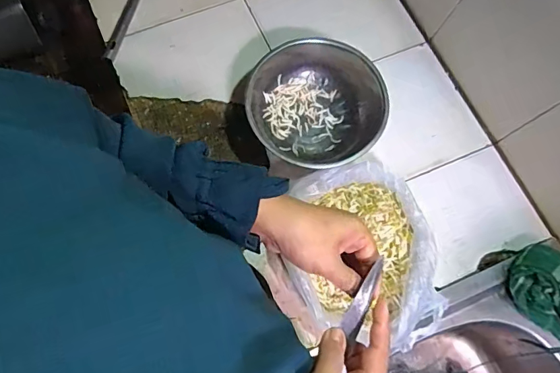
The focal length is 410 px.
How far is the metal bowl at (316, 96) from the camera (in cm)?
60.5
